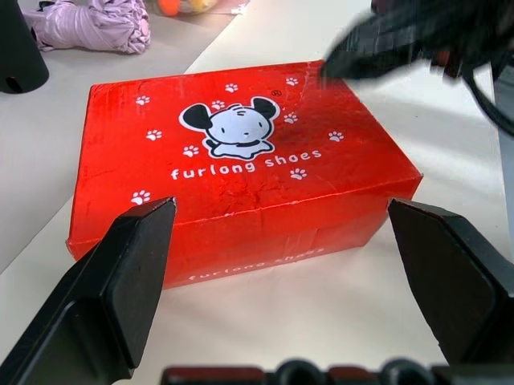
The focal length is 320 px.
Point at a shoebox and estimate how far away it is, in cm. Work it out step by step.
Pixel: (281, 172)
Endpoints: (75, 192), (405, 156)
Size in the image = sqrt((405 - 75)^2 + (192 - 156)^2) = 332 px
Real size: about 20.8 cm
Distance from the camera = focal length * real size / size in the image = 320 * 20.8 / 332 = 20.0 cm
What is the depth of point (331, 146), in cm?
21.5
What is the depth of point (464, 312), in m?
0.067
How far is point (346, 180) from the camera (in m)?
0.195
